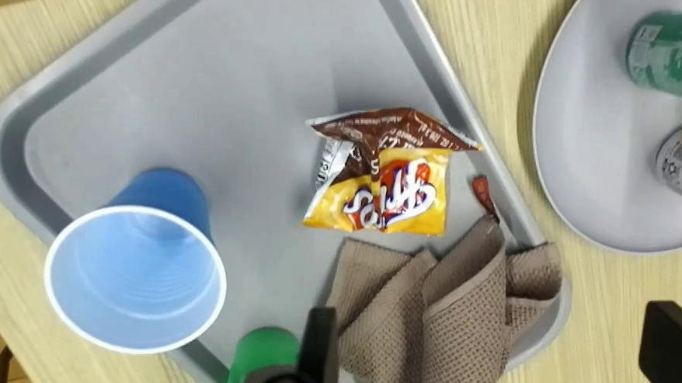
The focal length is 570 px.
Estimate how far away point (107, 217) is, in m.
0.36
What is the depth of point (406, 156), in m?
0.41
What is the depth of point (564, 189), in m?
0.47
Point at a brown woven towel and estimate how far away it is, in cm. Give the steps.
Position in the image: (435, 317)
Endpoints: (337, 269), (508, 353)
Size in the image = √((508 − 337)² + (353 − 269)²) = 191 px
Actual size ≈ 15.1 cm
Distance from the camera = focal length × actual size ÷ size in the image = 570 × 15.1 ÷ 191 = 45.1 cm
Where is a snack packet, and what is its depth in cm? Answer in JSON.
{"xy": [390, 146], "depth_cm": 38.0}
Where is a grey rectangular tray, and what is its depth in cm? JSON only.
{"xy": [189, 88], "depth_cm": 38.3}
